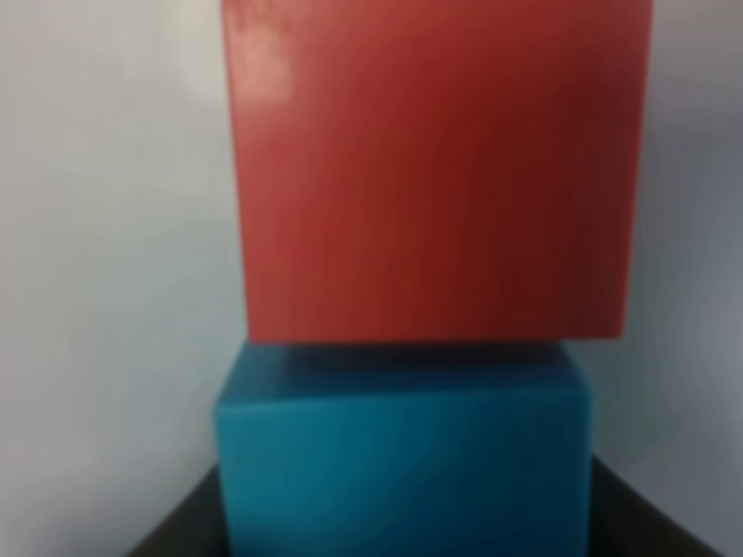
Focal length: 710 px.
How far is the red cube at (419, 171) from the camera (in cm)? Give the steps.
Real size ≈ 4.4 cm
Edge pixels: (237, 171), (636, 171)
Size in pixels = 636 - 237 = 399 px
Depth = focal length · real size / size in pixels = 710 · 4.4 / 399 = 7.8 cm
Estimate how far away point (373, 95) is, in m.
0.075
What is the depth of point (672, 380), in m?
0.135
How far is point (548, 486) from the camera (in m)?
0.088
